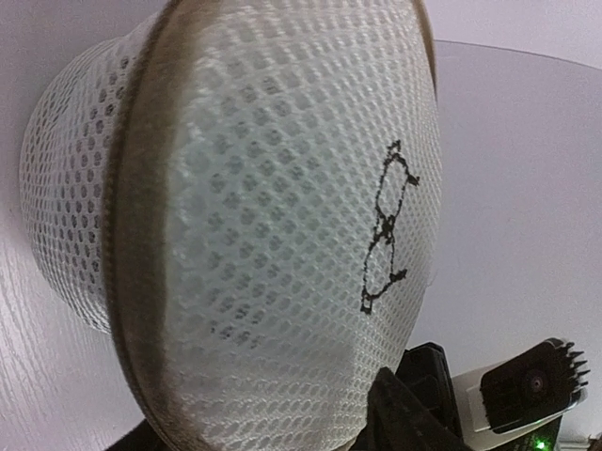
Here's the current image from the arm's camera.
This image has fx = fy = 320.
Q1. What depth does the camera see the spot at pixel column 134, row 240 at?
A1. 5 cm.

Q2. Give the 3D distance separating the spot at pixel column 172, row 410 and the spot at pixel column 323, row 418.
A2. 5 cm.

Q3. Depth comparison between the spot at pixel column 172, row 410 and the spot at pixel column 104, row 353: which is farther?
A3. The spot at pixel column 104, row 353.

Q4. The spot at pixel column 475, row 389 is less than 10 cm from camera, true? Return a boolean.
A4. False

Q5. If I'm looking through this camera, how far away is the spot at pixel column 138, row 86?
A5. 4 cm.

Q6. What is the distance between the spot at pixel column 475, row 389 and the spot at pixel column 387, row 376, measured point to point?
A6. 10 cm.

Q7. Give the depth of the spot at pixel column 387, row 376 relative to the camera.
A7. 8 cm.

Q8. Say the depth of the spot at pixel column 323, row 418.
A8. 9 cm.

